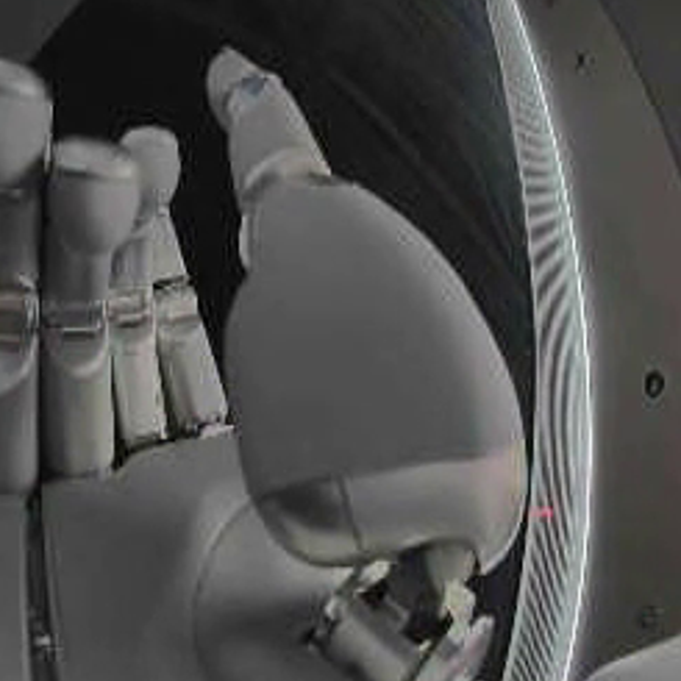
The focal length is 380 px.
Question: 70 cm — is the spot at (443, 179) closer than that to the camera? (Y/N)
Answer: N

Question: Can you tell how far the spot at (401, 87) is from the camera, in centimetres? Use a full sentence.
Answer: The depth of the spot at (401, 87) is 118.1 cm.

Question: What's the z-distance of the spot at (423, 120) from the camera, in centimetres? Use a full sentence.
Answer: From the viewpoint of this photo, the spot at (423, 120) is 123.0 cm away.

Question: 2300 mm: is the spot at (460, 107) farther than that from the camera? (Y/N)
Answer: N

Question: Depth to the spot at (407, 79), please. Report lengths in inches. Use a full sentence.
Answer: Looking through the camera, the spot at (407, 79) is about 48.0 in away.

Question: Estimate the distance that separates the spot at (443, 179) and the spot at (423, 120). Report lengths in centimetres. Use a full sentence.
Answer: The direct distance between the spot at (443, 179) and the spot at (423, 120) works out to 18.4 cm.

